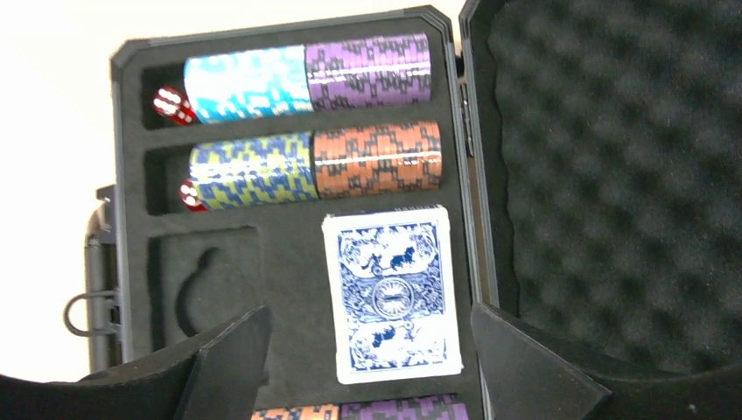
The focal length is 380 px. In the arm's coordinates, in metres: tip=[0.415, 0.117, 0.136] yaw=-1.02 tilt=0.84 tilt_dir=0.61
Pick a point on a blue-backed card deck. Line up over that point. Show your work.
Blue-backed card deck: pixel (388, 247)
Where the gripper would land: (379, 293)
Error right in the picture ≈ 0.006 m
Error up in the picture ≈ 0.025 m
Picture right, in the arm's axes = (cos(yaw), sin(yaw)) = (cos(-1.02), sin(-1.02)) = (0.523, -0.852)
Picture up, in the arm's axes = (-sin(yaw), cos(yaw)) = (0.852, 0.523)
Move = error right × picture right + error up × picture up = 0.006 × (0.523, -0.852) + 0.025 × (0.852, 0.523) = (0.024, 0.008) m
Goal = tip + move = (0.415, 0.117) + (0.024, 0.008) = (0.439, 0.125) m
Length of the move = √(0.024² + 0.008²) = 0.025 m
Already lined up (within 0.02 m)? 0.025 ≥ 0.02, so no
